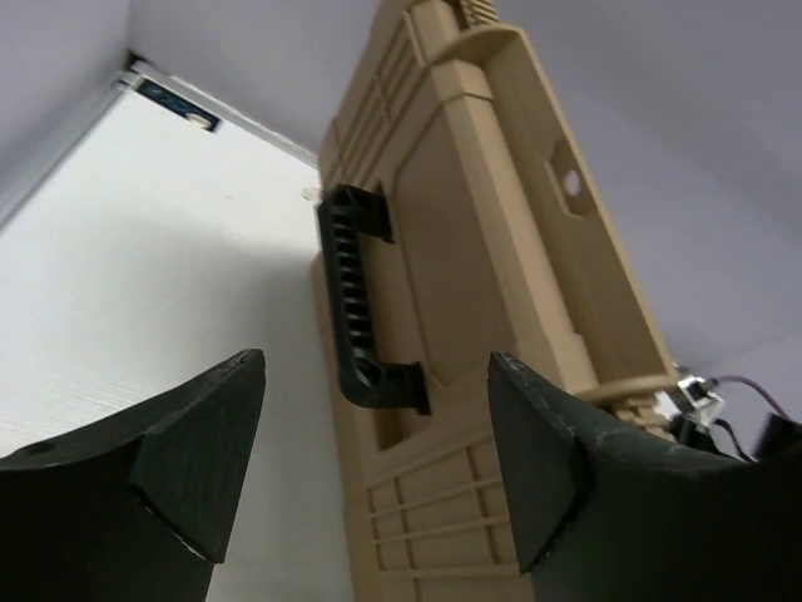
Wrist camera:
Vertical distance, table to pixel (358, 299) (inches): 11.6
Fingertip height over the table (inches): 15.4
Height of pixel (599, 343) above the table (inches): 15.6
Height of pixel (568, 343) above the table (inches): 15.3
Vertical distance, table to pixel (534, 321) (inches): 15.1
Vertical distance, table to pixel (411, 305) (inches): 11.9
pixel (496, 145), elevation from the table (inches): 15.2
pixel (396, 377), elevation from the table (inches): 11.7
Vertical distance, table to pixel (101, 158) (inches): 0.0
